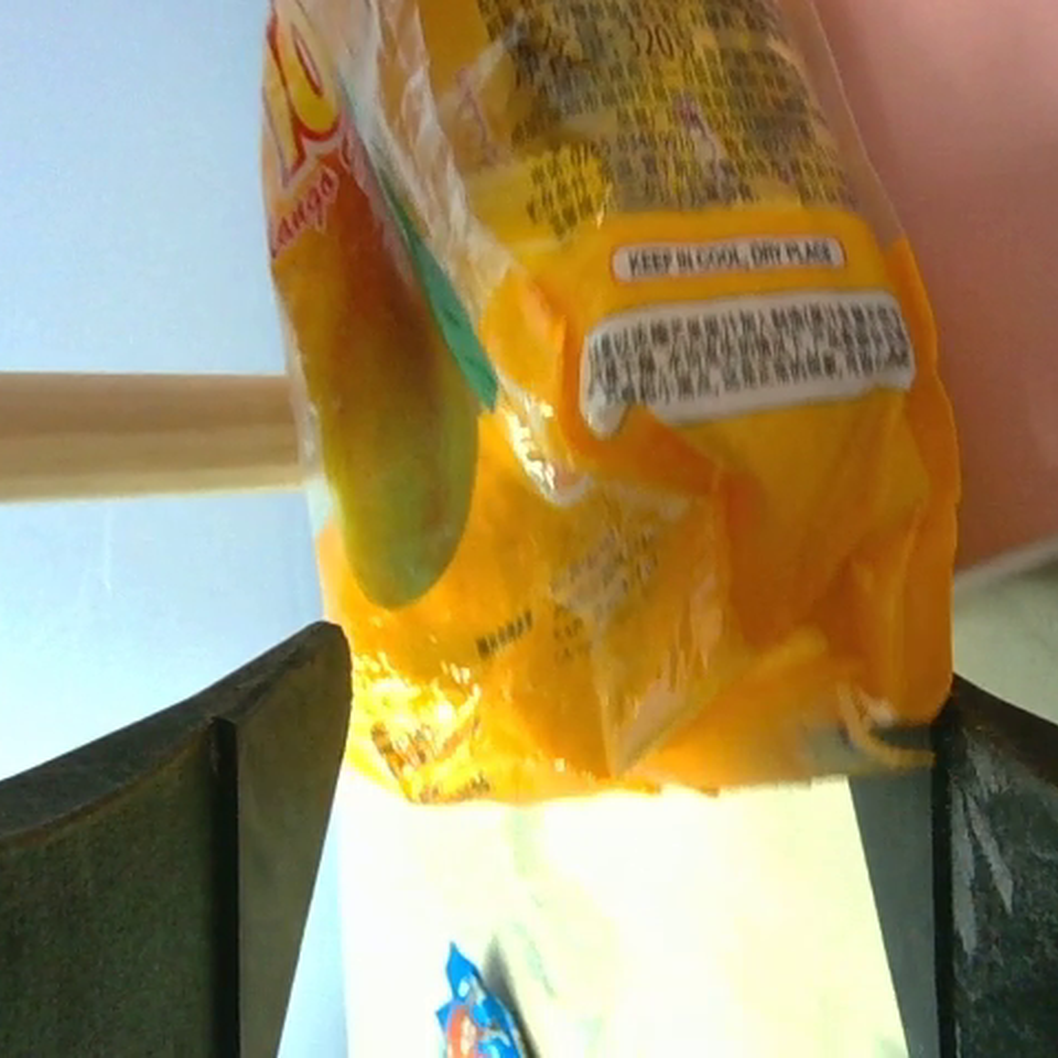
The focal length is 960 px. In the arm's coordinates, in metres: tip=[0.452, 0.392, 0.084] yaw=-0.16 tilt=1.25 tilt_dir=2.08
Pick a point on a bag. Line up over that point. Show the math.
Bag: at (627, 419)
Where the gripper would land: (591, 642)
Gap right in the image: about 0.050 m
Gap up in the image: about 0.030 m
Image right, in the arm's axes = (cos(yaw), sin(yaw)) = (cos(-0.16), sin(-0.16)) = (0.987, -0.159)
Image up, in the arm's axes = (-sin(yaw), cos(yaw)) = (0.159, 0.987)
Move = gap right * image right + gap up * image up = 0.050 * (0.987, -0.159) + 0.030 * (0.159, 0.987) = (0.054, 0.022) m
Target = tip + move = (0.452, 0.392) + (0.054, 0.022) = (0.506, 0.414) m
Distance to move = sqrt(0.054^2 + 0.022^2) = 0.058 m
Lined up to begin with (within 0.02 m)? 0.058 >= 0.02, so no
